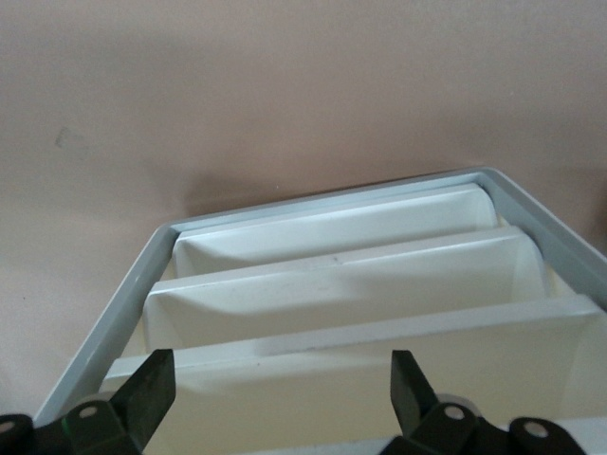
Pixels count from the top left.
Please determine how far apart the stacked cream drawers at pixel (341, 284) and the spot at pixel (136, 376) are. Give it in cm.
About 14.6 cm
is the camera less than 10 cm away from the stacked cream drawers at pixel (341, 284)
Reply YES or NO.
NO
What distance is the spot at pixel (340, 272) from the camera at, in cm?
About 24.0 cm
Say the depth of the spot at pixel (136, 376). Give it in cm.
About 12.5 cm
